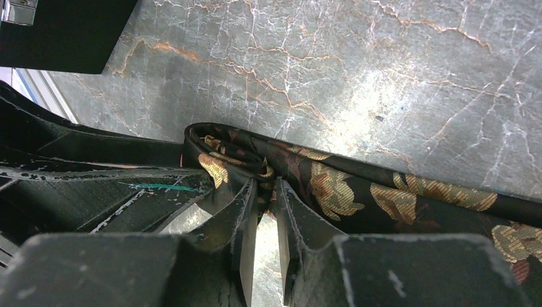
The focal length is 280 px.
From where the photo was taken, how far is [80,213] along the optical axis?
0.133m

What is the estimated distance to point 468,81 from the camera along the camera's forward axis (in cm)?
10.2

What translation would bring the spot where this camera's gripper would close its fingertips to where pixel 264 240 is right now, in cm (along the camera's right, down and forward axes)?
(-0.2, 3.8, 2.5)

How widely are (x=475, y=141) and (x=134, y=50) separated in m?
0.245

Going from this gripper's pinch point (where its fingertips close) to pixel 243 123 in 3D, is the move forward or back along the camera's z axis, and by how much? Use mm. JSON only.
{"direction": "forward", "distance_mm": 21}

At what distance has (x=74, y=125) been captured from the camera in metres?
0.166

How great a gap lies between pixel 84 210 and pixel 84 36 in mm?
164

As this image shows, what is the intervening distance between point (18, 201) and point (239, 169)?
0.099 meters

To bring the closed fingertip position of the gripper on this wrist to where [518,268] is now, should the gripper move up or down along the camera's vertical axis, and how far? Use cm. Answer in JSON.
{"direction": "down", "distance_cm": 2.1}

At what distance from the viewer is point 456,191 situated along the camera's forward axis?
4.19 inches

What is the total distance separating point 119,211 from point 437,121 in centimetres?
15.1

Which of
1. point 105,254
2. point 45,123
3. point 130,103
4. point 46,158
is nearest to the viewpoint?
point 105,254

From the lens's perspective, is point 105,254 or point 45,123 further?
point 45,123

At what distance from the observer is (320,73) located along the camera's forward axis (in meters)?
0.136

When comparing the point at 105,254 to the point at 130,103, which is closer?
the point at 105,254

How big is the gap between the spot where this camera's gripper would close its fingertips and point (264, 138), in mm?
28

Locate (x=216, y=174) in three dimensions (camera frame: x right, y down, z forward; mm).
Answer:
(-29, 11, 150)

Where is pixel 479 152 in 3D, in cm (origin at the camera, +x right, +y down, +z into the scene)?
(7.9, -0.1, 10.3)

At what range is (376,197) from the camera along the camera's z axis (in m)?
0.116

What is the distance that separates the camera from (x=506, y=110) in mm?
97

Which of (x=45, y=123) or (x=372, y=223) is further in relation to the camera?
(x=45, y=123)

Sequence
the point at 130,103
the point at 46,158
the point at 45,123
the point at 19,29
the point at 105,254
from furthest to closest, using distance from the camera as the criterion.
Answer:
the point at 130,103 → the point at 19,29 → the point at 45,123 → the point at 46,158 → the point at 105,254

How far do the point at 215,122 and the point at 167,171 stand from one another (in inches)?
2.12

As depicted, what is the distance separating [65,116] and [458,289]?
0.420m

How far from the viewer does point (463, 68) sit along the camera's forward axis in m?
0.103

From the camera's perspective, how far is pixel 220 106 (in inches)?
7.09

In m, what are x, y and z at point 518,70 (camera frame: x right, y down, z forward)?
(0.085, -0.029, 0.094)
